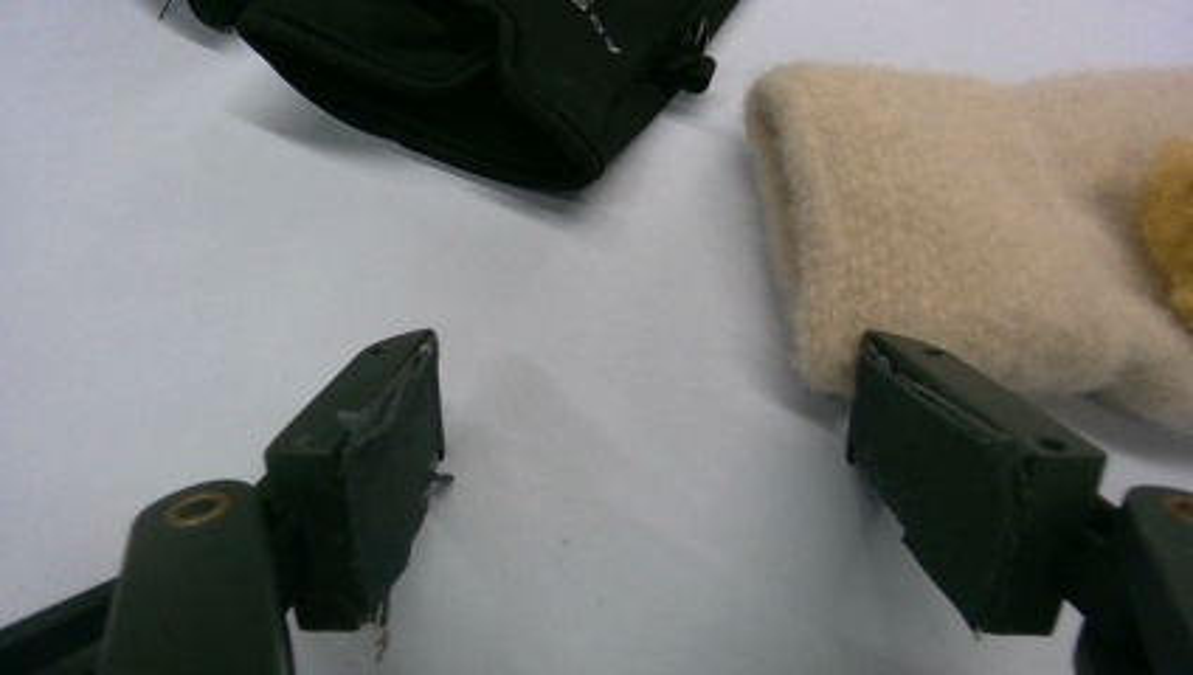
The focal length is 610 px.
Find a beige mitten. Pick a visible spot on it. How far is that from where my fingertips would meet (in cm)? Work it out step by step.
Where the fingertips would meet: pixel (643, 372), depth ≈ 11.2 cm
Beige mitten: pixel (949, 184), depth ≈ 10.5 cm
Ahead = object depth − fingertip depth = 10.5 − 11.2 = -0.7 cm
Right of the fingertips ≈ 5.2 cm
Down from the fingertips ≈ -3.3 cm
Straight-line distance = √(ahead² + right² + down²) = √((-0.7)² + 5.2² + (-3.3)²) = 6.2 cm
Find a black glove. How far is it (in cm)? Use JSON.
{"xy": [516, 88], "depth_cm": 11.2}
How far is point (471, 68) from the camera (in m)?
0.122
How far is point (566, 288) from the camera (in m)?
0.124
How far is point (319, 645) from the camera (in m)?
0.085
